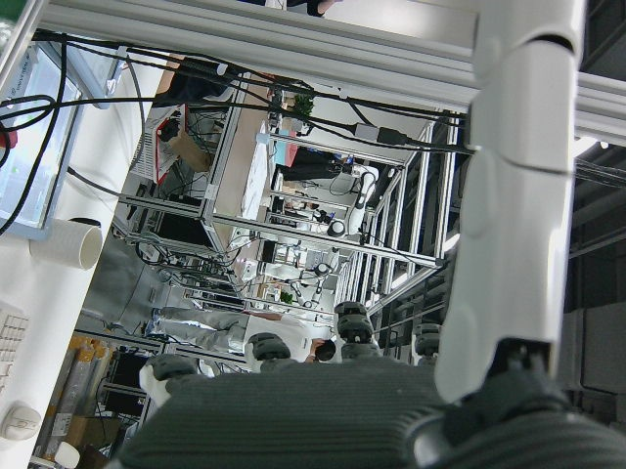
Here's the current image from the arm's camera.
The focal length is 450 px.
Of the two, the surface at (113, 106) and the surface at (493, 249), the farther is the surface at (113, 106).
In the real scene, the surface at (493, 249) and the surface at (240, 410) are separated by 0.068 m, point to point.
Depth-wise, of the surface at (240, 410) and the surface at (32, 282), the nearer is the surface at (240, 410).
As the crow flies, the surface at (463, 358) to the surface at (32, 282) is 0.915 m.
